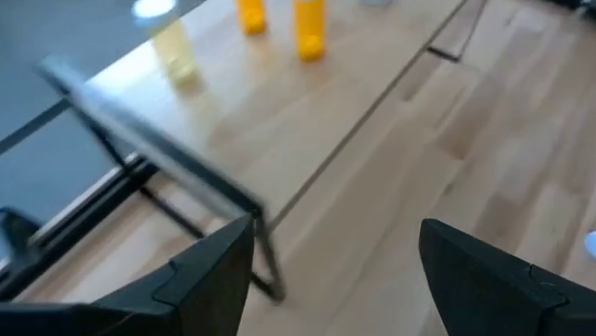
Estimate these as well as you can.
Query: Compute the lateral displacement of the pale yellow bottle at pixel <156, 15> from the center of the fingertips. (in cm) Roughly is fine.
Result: left by 11 cm
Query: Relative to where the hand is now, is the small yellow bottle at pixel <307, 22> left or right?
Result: left
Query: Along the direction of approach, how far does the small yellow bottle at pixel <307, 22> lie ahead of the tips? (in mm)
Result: 182 mm
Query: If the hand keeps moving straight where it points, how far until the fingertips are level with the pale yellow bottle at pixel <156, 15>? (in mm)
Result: 142 mm
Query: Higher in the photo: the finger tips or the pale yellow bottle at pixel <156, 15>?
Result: the pale yellow bottle at pixel <156, 15>
